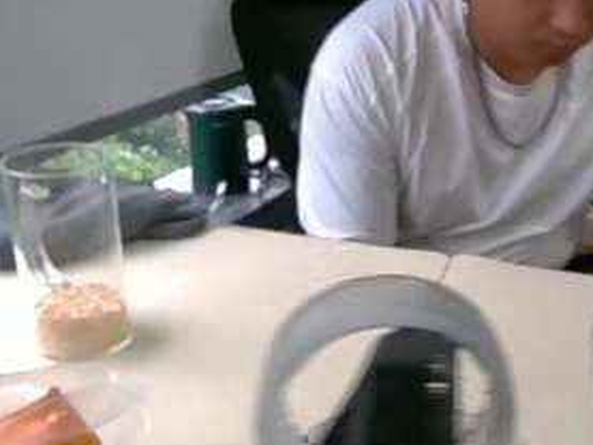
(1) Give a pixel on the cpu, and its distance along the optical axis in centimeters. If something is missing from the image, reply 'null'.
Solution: null
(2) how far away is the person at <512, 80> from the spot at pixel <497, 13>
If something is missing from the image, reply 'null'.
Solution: 9.6 cm
